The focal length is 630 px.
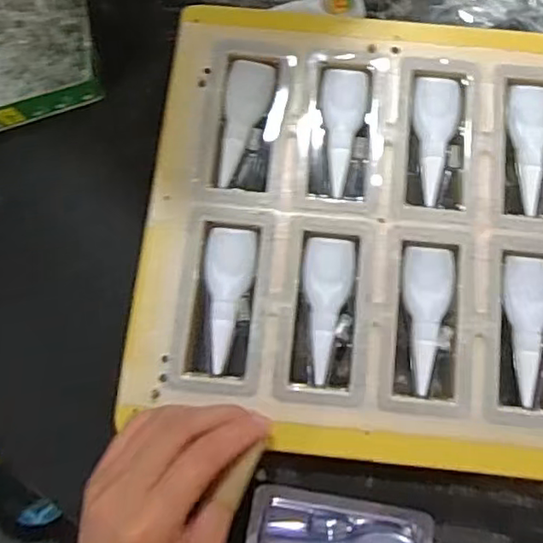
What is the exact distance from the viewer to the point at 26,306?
0.632 meters

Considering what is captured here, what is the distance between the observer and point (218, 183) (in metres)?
0.405

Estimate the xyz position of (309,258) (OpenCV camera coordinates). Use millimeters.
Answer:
(25, -10, 400)

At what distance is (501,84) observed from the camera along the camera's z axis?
393 mm

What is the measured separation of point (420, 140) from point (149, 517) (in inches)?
10.33

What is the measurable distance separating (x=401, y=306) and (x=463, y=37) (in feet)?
0.600

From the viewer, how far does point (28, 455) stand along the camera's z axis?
0.665m

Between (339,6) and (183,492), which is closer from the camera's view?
(183,492)

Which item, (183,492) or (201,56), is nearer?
(183,492)

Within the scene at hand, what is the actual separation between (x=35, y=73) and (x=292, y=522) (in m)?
0.342

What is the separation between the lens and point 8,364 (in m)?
0.634

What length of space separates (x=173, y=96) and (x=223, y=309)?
5.58 inches

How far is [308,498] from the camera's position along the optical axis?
409 mm

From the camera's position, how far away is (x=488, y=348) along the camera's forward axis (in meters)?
0.381

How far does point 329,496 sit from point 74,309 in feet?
1.159

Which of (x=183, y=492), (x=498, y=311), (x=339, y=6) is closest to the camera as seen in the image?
(x=183, y=492)

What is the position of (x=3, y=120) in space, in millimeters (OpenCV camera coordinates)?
(-186, -107, 441)

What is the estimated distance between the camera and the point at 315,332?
0.395 meters

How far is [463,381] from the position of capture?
381mm

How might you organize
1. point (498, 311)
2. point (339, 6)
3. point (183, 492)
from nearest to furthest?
point (183, 492) → point (498, 311) → point (339, 6)

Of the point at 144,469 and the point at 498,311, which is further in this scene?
the point at 498,311

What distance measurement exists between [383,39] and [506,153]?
0.111m

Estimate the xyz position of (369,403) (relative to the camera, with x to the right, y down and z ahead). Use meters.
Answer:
(0.058, 0.074, 0.384)
